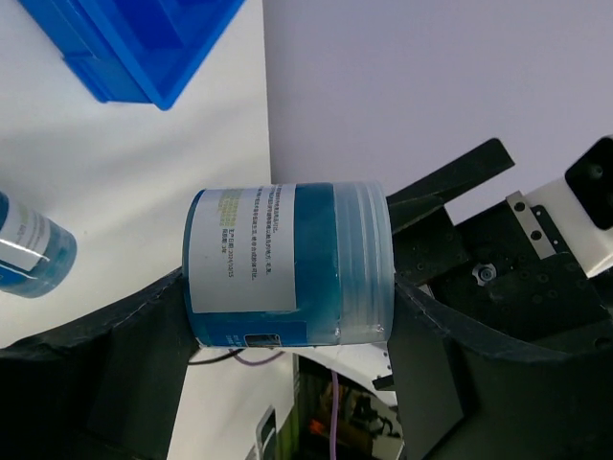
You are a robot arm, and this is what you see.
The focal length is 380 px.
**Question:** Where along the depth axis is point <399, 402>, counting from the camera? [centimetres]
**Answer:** about 11.9 cm

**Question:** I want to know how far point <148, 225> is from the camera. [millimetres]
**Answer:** about 466 mm

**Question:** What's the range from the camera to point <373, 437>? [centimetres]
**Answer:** about 312.3 cm

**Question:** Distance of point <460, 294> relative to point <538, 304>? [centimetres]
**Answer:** about 4.3 cm

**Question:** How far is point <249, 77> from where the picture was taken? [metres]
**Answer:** about 0.619 m

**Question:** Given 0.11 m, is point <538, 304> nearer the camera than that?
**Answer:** no

